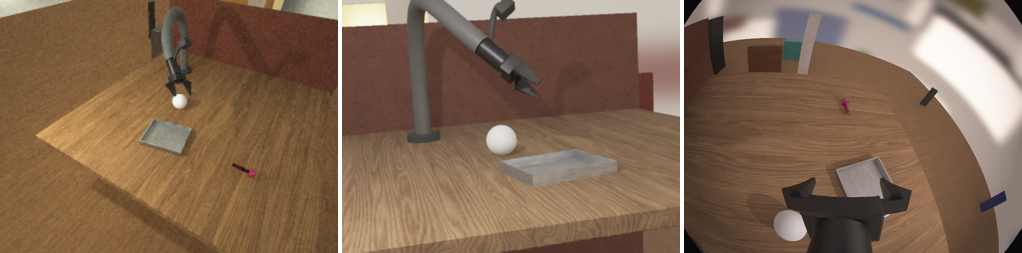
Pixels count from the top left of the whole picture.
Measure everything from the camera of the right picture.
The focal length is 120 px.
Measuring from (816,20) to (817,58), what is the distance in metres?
1.26

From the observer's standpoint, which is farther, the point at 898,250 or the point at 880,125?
the point at 880,125

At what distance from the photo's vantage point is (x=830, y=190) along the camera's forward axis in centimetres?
26.9

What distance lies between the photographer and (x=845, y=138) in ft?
1.28

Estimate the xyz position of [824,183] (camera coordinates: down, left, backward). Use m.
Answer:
(0.141, 0.071, -0.274)

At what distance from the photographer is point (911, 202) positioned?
310 millimetres

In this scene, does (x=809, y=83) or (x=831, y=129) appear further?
(x=809, y=83)

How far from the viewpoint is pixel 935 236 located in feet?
0.76

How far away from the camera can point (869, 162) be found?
355 millimetres

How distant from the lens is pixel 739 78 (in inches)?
14.64

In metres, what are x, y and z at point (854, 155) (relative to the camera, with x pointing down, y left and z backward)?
(0.088, -0.004, -0.360)

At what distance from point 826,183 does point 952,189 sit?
2040 millimetres

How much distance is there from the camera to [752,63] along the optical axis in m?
1.25

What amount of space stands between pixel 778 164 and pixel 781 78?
40.6 centimetres

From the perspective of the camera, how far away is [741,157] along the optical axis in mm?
219

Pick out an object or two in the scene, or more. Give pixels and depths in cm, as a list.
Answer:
- tray [862, 179]: 31.6 cm
- bolt [845, 104]: 47.0 cm
- ball [789, 225]: 13.8 cm

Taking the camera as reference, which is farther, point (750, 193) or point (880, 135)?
point (880, 135)

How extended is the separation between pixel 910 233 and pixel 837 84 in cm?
67.9
